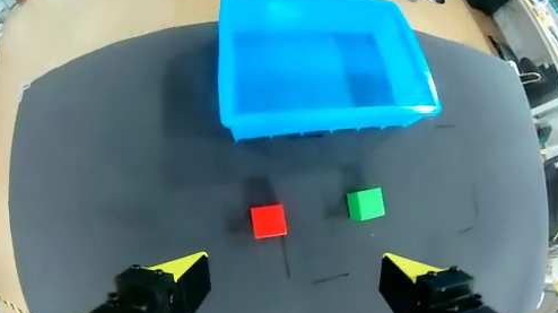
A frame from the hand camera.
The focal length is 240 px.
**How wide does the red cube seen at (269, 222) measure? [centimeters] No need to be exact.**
3 centimeters

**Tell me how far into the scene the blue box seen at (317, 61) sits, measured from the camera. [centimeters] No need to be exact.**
28 centimeters

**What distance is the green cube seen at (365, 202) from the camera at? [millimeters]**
232 millimeters

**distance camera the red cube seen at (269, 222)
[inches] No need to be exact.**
9 inches

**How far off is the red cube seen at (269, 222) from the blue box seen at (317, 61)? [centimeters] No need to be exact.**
20 centimeters

